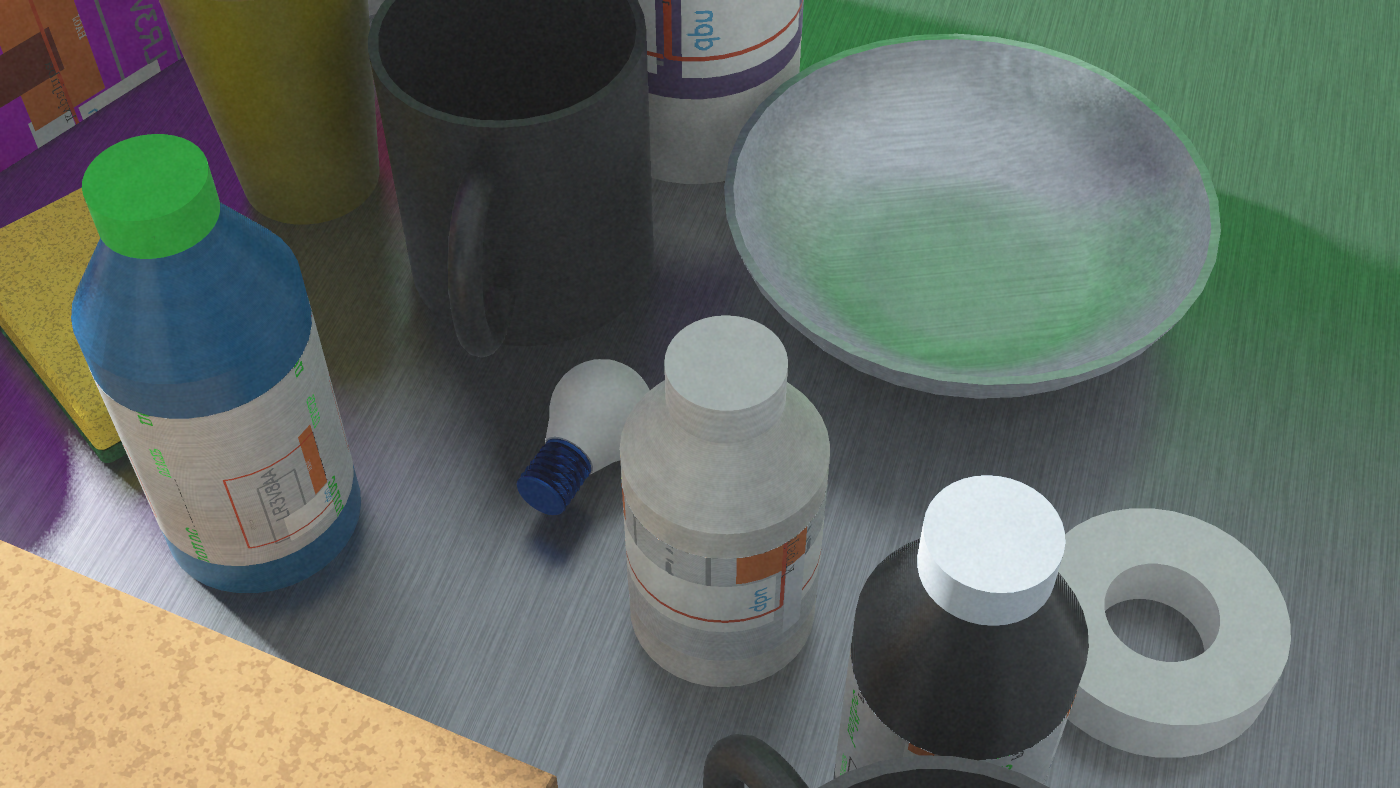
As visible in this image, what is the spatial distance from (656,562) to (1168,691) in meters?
0.144

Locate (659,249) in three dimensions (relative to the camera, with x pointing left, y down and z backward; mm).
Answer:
(14, -50, -590)

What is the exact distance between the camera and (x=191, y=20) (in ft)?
1.708

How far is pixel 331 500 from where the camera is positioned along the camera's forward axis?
0.495 meters

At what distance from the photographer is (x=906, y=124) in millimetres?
607

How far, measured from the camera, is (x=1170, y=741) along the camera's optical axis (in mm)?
462

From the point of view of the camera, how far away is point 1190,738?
18.15 inches

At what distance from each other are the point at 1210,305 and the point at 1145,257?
29mm

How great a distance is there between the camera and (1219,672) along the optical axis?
0.465m

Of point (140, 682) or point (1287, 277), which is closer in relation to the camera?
point (140, 682)

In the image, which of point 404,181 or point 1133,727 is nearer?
point 1133,727

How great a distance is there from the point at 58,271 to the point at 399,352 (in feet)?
0.367

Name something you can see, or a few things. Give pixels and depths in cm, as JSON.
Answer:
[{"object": "mug", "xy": [519, 171], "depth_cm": 50.1}, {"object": "bulb", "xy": [581, 431], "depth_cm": 50.8}]

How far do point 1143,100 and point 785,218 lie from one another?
12.8 centimetres

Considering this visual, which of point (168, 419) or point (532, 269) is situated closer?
point (168, 419)

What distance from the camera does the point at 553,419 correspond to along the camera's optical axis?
0.515 metres

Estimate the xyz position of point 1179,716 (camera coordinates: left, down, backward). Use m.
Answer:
(-0.128, 0.086, -0.457)

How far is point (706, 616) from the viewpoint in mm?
454
